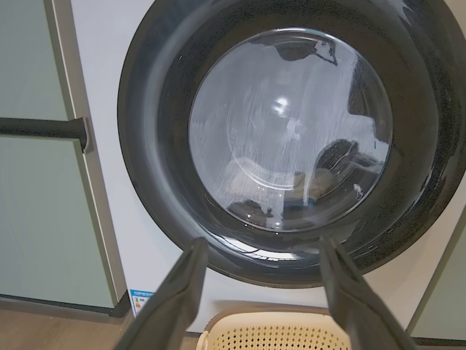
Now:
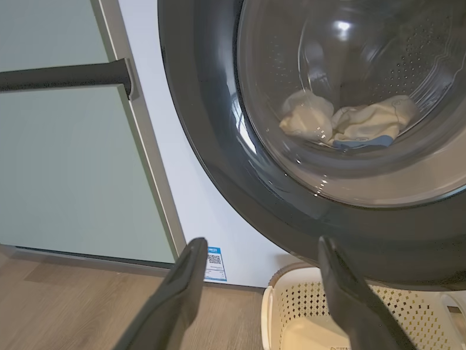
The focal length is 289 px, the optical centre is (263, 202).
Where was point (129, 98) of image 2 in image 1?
[83, 151]
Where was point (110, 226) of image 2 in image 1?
[48, 269]
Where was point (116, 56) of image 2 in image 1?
[75, 115]
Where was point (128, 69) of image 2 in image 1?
[85, 127]
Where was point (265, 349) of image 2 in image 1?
out of view
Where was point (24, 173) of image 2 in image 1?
out of view
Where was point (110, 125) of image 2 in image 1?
[61, 174]
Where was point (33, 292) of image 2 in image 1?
out of view
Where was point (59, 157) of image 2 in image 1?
[4, 199]
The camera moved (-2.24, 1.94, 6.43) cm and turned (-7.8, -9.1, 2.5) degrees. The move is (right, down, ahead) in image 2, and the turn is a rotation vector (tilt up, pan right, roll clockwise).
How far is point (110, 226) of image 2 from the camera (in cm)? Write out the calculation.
Match in image 1: (48, 269)
Lens distortion: small
Without the rotation = (48, 269) rotated by (7.8, 9.1, -2.5) degrees = (118, 231)
Shift in x = 118 - 110 = 8 px, too small to triangulate
Estimated depth ≈ 61.8 cm
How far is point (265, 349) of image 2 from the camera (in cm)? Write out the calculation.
Match in image 1: out of view, so can't triangulate
Estimated depth ≈ 39.8 cm
